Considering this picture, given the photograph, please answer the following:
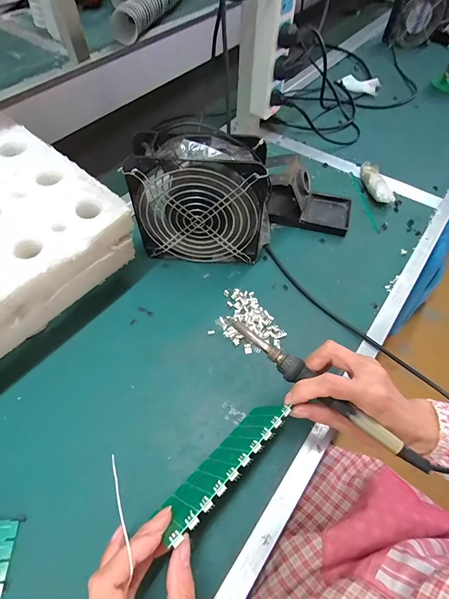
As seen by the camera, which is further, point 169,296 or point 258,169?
point 169,296

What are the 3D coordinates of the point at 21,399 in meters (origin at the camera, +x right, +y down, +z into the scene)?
(-0.211, 0.104, 0.343)

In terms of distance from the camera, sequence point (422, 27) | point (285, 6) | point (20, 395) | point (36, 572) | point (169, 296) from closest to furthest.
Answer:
point (36, 572) < point (20, 395) < point (169, 296) < point (285, 6) < point (422, 27)

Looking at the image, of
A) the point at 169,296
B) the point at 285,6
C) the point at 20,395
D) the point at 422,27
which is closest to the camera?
the point at 20,395

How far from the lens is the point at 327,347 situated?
28.9 cm

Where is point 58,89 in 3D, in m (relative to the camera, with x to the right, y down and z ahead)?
(-0.295, -0.373, 0.599)

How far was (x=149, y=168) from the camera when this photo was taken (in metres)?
0.35

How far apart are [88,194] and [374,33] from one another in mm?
1013

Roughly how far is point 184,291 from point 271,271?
0.12 metres

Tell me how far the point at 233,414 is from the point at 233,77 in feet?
1.83

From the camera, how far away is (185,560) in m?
0.21

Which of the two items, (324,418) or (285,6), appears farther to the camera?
(285,6)

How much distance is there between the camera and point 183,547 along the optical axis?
0.713 ft

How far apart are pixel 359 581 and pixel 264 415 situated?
0.21 meters

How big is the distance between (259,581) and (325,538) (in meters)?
0.10

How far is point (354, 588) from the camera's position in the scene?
1.073 ft

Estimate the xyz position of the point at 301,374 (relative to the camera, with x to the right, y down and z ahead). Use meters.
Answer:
(0.067, 0.065, 0.289)

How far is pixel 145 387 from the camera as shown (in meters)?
0.35

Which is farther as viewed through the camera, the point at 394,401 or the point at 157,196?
the point at 157,196

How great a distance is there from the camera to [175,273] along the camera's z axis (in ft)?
1.45

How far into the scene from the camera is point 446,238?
38.26 inches

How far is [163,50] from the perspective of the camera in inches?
20.71

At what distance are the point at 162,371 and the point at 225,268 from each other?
162mm
